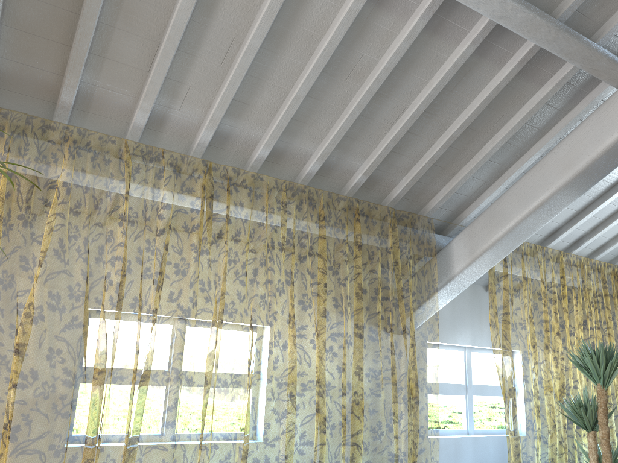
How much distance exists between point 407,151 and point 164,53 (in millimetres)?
1955

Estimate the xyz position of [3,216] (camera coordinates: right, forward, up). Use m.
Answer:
(-4.99, 8.75, 0.24)

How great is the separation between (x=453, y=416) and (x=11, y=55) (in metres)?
5.10

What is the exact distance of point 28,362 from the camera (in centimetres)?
804

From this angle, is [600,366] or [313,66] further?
[600,366]

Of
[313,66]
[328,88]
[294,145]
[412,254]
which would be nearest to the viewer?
[313,66]

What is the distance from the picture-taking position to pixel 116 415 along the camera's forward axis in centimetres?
819

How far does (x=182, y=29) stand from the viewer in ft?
9.56

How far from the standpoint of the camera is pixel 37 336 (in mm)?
8184

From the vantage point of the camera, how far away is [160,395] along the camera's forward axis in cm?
833

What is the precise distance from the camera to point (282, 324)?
9.06 meters

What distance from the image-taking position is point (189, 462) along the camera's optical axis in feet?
25.9

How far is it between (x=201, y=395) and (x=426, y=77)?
21.6 feet

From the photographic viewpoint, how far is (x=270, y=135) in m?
3.63

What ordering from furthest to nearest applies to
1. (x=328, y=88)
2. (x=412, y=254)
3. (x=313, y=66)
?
1. (x=412, y=254)
2. (x=328, y=88)
3. (x=313, y=66)

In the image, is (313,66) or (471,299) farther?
(471,299)

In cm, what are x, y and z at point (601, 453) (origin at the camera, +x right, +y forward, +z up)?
(210, 384, -160)

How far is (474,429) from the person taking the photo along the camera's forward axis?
5.79 meters

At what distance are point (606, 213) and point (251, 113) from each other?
391 centimetres

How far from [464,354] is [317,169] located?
123 inches

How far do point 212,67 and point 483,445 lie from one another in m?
4.69

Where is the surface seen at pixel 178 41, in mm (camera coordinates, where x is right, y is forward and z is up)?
(-721, 2967, 1052)
